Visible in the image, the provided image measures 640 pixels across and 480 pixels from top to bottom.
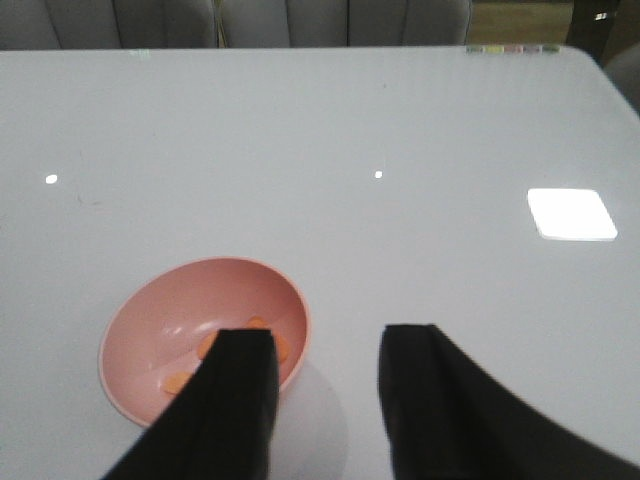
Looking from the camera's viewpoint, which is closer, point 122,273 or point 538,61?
point 122,273

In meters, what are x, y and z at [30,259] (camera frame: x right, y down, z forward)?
(-0.267, 0.029, 0.463)

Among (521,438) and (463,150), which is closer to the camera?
(521,438)

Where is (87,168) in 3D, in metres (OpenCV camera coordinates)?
(-0.264, -0.069, 0.570)

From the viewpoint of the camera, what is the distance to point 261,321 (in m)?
0.371

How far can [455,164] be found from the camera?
54.4 centimetres

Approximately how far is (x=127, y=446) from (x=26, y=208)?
0.311m

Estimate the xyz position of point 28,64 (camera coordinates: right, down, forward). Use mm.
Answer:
(-460, -261, 791)

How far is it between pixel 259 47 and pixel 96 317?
29.42 inches

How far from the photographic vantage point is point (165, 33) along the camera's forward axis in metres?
1.047

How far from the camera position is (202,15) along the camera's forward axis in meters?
0.957

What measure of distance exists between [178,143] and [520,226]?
0.398 m

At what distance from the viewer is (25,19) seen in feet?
3.303

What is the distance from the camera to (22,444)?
331mm

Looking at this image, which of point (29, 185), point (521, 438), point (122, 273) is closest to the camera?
point (521, 438)

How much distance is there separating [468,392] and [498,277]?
0.365 meters

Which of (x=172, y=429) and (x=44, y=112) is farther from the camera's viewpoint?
(x=44, y=112)

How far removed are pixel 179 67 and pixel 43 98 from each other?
0.195 meters

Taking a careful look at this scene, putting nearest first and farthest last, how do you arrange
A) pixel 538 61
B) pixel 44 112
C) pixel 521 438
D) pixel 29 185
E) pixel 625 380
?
pixel 521 438, pixel 625 380, pixel 29 185, pixel 44 112, pixel 538 61

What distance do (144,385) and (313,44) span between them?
0.884 meters

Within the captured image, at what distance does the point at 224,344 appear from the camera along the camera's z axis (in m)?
0.105

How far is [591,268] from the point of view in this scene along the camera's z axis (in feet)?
1.399

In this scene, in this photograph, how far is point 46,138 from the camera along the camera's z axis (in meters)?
0.622
